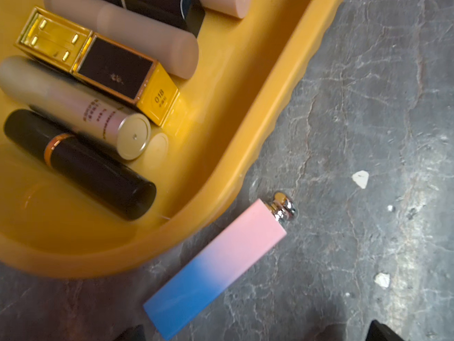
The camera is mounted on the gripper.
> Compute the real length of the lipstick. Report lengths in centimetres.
approx. 8.0 centimetres
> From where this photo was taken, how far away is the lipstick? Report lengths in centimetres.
approx. 10.3 centimetres
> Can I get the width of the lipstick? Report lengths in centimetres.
approx. 1.9 centimetres
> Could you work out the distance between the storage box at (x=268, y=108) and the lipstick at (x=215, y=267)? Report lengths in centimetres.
approx. 6.8 centimetres
